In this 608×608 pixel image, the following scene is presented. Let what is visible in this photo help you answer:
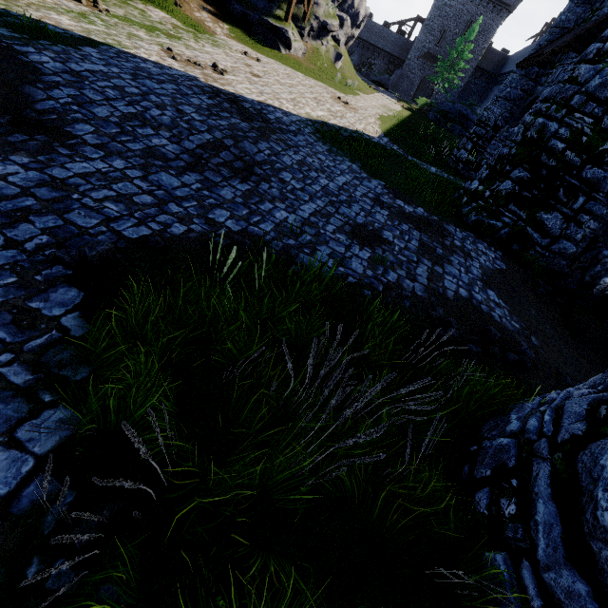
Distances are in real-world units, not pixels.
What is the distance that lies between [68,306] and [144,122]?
16.2 ft

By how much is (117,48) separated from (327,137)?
21.9ft

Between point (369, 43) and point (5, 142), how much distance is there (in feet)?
212

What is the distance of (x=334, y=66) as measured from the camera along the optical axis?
1014 inches

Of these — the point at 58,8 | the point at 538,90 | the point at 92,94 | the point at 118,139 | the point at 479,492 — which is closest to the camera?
the point at 479,492

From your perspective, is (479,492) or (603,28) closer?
(479,492)

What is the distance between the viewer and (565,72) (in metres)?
8.91

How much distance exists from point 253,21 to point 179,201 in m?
22.4

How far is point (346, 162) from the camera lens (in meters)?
10.1

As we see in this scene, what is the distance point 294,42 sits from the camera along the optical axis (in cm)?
2162

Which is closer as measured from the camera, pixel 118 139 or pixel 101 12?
pixel 118 139

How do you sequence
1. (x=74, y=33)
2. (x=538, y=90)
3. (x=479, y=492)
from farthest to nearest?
(x=538, y=90), (x=74, y=33), (x=479, y=492)

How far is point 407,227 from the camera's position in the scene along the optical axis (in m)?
7.95

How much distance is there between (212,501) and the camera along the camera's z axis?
229 cm

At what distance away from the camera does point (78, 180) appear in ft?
13.8

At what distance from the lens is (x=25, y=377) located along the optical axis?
2.33 meters

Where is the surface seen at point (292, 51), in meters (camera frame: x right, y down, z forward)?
(-0.84, -17.94, 21.62)

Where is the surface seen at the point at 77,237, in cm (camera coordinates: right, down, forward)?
(-260, -77, 348)

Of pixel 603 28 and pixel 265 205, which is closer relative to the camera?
pixel 265 205

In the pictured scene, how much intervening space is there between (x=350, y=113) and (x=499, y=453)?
16.5 m

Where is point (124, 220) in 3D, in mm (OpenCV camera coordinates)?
(-2340, -1086, 3973)

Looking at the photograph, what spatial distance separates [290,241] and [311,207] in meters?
1.69

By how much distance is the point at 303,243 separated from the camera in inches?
214
